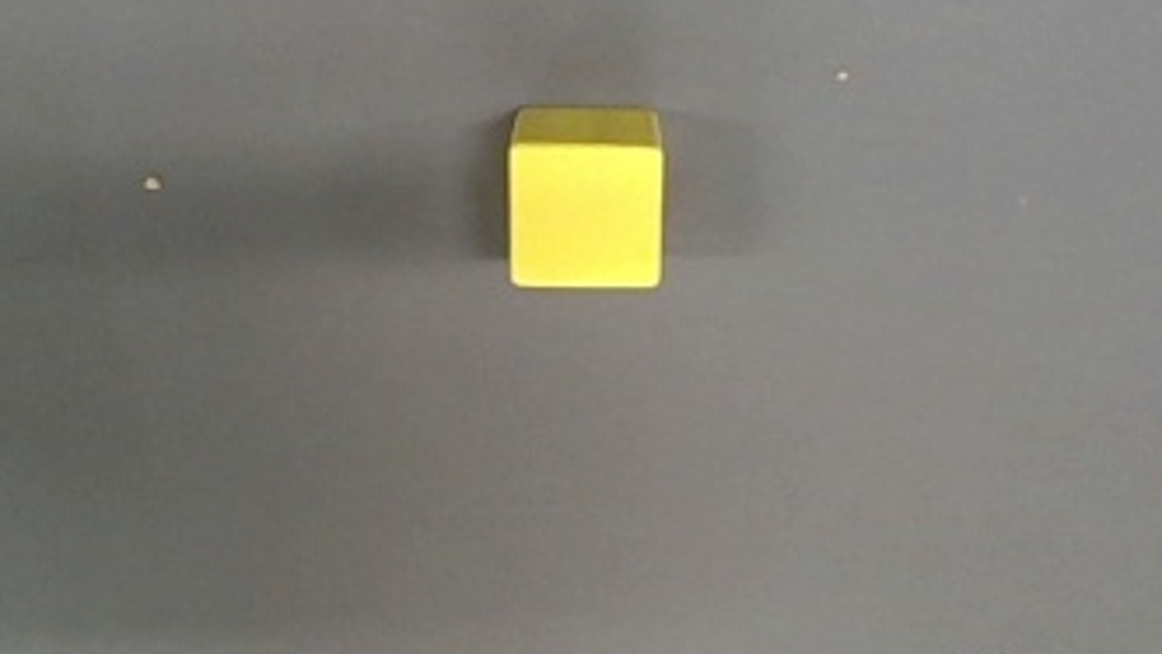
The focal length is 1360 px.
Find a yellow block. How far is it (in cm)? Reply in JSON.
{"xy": [579, 162], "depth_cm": 43.6}
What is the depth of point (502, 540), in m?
0.532
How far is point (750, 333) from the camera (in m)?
0.506
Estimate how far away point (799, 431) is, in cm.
51.9
